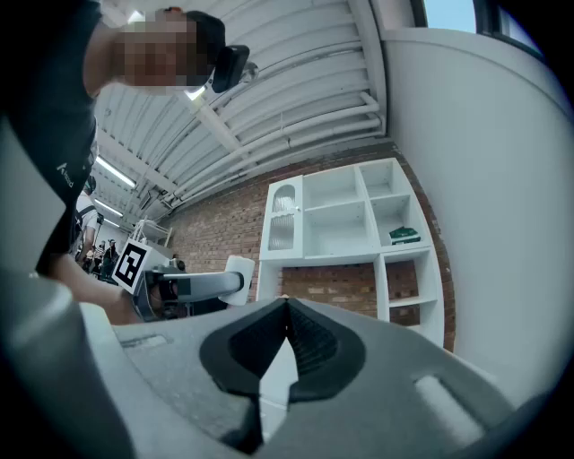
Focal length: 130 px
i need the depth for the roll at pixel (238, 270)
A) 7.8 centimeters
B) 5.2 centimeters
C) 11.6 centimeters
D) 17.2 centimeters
D
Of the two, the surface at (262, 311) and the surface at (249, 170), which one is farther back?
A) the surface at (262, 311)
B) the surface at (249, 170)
B
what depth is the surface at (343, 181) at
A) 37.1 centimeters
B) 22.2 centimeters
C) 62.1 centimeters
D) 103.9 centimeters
D
